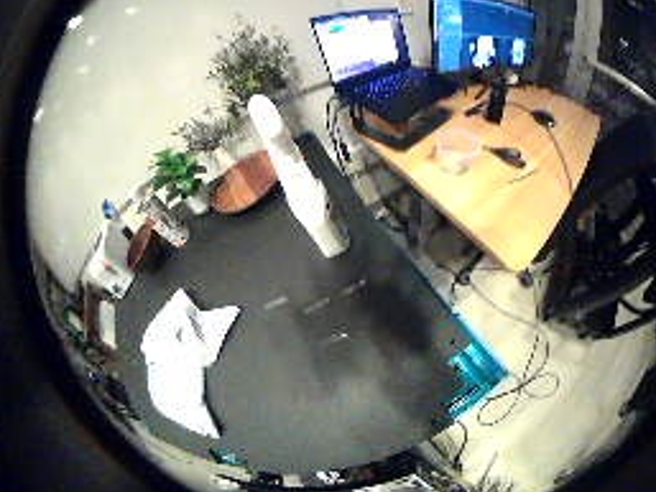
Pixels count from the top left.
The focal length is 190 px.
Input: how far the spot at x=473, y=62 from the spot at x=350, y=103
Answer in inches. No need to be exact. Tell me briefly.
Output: Straight-line distance, the spot at x=473, y=62 to the spot at x=350, y=103: 28 inches.
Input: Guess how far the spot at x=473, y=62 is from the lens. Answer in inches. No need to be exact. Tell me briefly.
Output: The spot at x=473, y=62 sits 16 inches from the camera.
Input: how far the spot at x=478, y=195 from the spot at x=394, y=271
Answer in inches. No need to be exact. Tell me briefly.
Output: distance from the spot at x=478, y=195 to the spot at x=394, y=271 is roughly 10 inches
